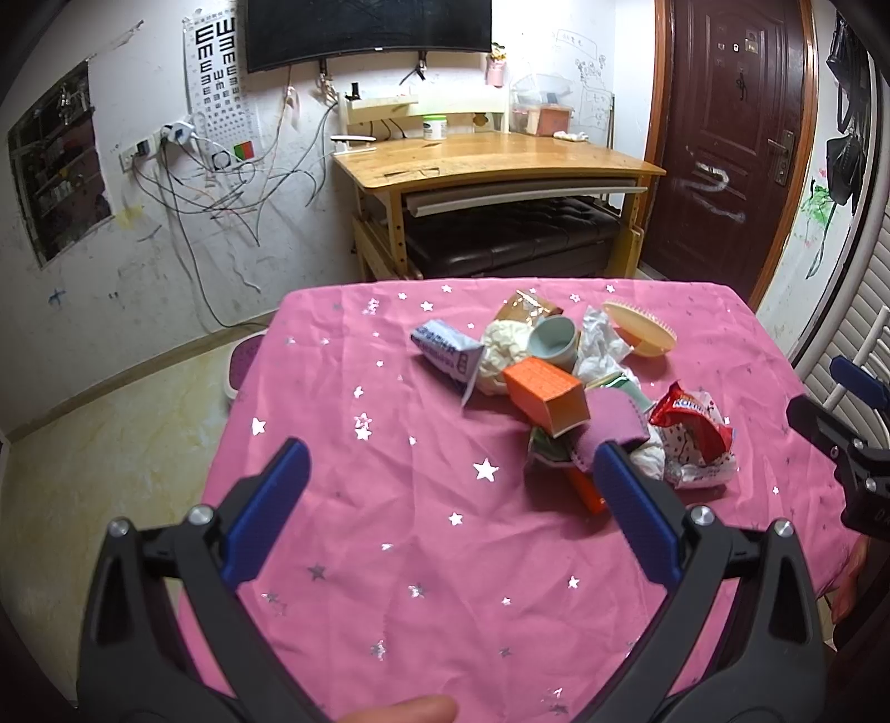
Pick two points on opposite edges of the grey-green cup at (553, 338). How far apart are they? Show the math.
Real span ~ 3.4 cm
Edge pixels: (532, 329), (578, 349)
Span in the image = sqrt((578 - 532)**2 + (349 - 329)**2) = 50 px
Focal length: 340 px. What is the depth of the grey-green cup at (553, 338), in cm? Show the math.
Depth = focal length * real span / span in the image = 340 * 3.4 / 50 = 23.1 cm
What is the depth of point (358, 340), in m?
0.29
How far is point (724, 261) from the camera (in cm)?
129.0
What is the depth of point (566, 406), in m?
0.17
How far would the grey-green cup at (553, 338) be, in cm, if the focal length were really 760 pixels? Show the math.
Depth = focal length * real span / span in the image = 760 * 3.4 / 50 = 51.7 cm
